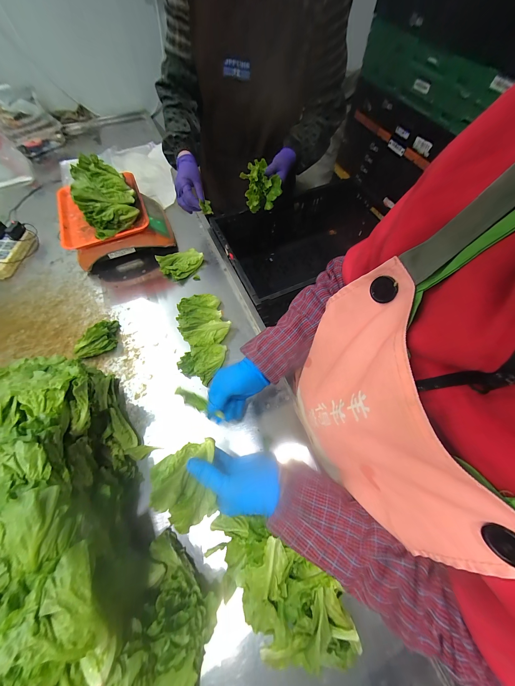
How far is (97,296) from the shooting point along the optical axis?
0.693 m

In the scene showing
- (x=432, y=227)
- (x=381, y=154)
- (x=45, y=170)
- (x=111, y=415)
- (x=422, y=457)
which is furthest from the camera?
(x=45, y=170)

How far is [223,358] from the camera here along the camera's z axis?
582 millimetres

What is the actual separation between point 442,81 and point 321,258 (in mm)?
562

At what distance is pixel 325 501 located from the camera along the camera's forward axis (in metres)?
0.280

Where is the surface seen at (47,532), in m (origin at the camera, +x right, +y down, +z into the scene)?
(-0.244, 0.220, 0.271)

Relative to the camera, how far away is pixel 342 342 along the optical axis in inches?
10.18

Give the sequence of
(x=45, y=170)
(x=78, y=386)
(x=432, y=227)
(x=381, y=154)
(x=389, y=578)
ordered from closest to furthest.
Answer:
(x=432, y=227)
(x=389, y=578)
(x=78, y=386)
(x=381, y=154)
(x=45, y=170)

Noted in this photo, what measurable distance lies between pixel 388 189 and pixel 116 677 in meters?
1.332

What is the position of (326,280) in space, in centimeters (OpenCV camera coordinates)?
(11.7, -10.5, 39.5)

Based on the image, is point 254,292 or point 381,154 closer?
point 254,292

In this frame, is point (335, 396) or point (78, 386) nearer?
point (335, 396)

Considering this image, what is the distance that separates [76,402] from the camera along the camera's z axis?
40.0 centimetres

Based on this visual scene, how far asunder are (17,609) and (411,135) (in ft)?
4.434

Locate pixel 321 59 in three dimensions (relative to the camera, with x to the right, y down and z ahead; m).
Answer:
(0.164, -0.726, 0.598)

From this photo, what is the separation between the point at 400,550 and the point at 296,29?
97.9 cm

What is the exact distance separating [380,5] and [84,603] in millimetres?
1533

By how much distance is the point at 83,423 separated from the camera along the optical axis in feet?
1.341

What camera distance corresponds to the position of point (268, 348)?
0.389 meters

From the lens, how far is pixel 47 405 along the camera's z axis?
1.197 feet

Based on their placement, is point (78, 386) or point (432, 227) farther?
point (78, 386)

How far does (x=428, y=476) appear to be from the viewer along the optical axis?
0.173 meters

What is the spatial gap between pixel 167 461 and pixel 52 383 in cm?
23.2
